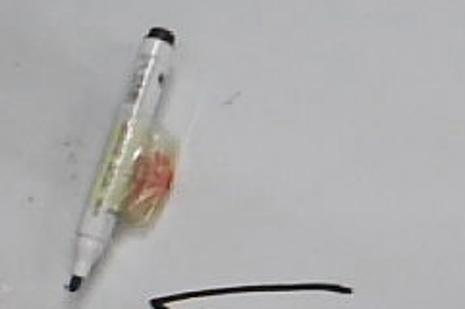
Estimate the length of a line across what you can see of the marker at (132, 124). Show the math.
Real size ~ 13.2 cm
Edges: (76, 290), (165, 29)
Size in the image = sqrt((165 - 76)**2 + (290 - 29)**2) = 276 px
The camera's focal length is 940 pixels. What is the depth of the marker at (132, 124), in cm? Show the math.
Distance = focal length * real size / size in the image = 940 * 13.2 / 276 = 45.0 cm
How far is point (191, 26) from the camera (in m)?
0.457
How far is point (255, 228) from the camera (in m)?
0.409
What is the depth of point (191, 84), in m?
0.447
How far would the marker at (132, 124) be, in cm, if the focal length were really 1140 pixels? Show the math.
Distance = focal length * real size / size in the image = 1140 * 13.2 / 276 = 54.5 cm
